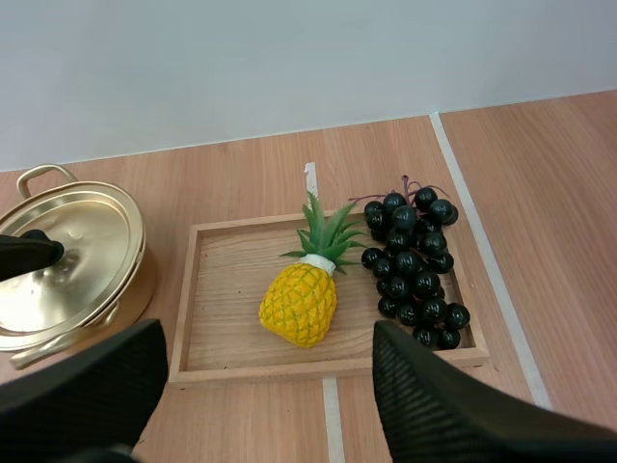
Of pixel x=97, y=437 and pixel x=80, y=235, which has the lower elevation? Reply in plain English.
Pixel x=80, y=235 is lower.

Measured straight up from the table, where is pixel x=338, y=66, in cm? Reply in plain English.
It's 8.5 centimeters up.

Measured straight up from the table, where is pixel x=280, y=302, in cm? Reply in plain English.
Its height is 6.6 centimeters.

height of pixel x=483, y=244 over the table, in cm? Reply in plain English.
It's 0.0 centimeters up.

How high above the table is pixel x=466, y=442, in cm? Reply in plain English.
Its height is 26.3 centimeters.

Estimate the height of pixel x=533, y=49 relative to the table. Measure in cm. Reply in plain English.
It's 7.2 centimeters up.

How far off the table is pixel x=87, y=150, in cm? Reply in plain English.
Its height is 1.7 centimeters.

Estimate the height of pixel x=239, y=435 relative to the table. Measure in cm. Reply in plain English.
Its height is 0.0 centimeters.

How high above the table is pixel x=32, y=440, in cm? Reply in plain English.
It's 26.9 centimeters up.

